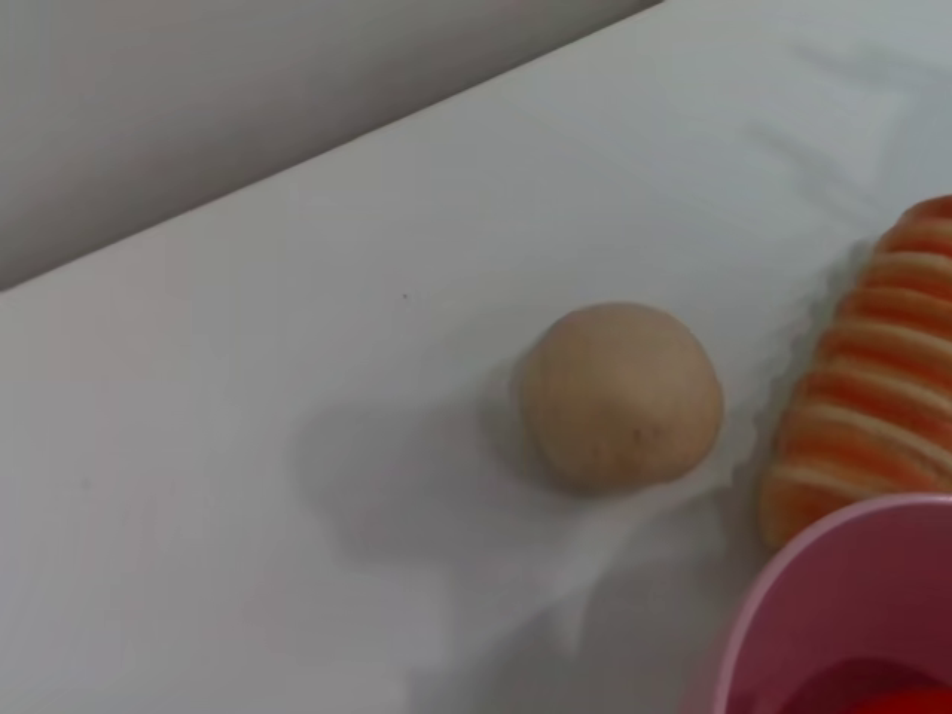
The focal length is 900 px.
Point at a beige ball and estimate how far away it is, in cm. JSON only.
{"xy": [619, 394], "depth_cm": 26.7}
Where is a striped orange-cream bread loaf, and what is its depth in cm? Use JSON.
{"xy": [870, 372], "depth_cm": 27.4}
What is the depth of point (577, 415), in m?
0.270
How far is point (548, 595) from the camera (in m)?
0.278
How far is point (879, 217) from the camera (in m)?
0.347
